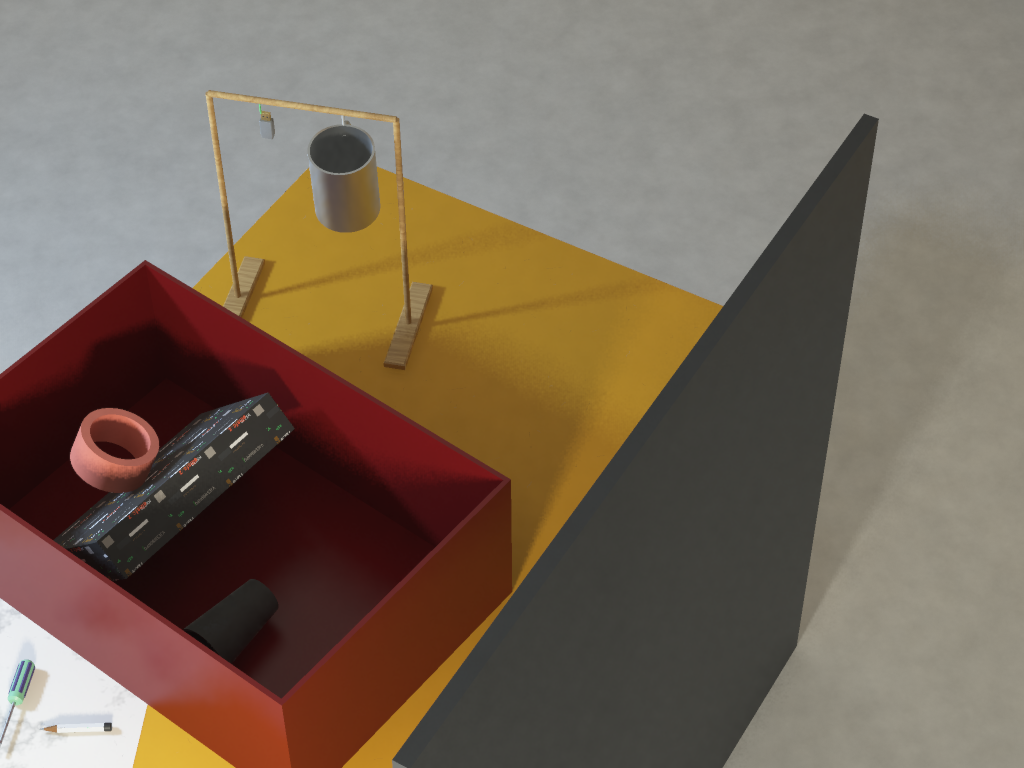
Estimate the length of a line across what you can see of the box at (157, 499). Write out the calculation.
Actual size ≈ 30.7 cm
Edges: (85, 562), (274, 401)
Size in pixels = √((274 - 85)² + (562 - 401)²) = 248 px
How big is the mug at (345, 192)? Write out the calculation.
Actual size ≈ 13.7 cm
Edges: (337, 125), (351, 231)
Size in pixels = √((351 - 337)² + (231 - 125)²) = 107 px
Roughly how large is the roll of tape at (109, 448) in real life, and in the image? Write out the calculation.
Actual size ≈ 9.5 cm
Edges: (77, 435), (151, 465)
Size in pixels = √((151 - 77)² + (465 - 435)²) = 80 px
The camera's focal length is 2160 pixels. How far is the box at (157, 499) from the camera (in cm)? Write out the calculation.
Depth = focal length × actual size / size in pixels = 2160 × 30.7 / 248 = 267.4 cm
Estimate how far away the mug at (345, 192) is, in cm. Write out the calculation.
Depth = focal length × actual size / size in pixels = 2160 × 13.7 / 107 = 276.6 cm
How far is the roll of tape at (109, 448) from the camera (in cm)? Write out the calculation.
Depth = focal length × actual size / size in pixels = 2160 × 9.5 / 80 = 256.5 cm
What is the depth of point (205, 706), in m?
2.477
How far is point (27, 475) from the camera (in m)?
2.792
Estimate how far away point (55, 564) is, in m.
2.508
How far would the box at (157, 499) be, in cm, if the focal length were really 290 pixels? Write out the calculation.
Depth = focal length × actual size / size in pixels = 290 × 30.7 / 248 = 35.9 cm
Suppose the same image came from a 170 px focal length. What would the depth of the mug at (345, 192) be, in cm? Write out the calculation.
Depth = focal length × actual size / size in pixels = 170 × 13.7 / 107 = 21.8 cm
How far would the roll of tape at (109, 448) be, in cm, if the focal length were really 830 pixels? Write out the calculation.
Depth = focal length × actual size / size in pixels = 830 × 9.5 / 80 = 98.6 cm
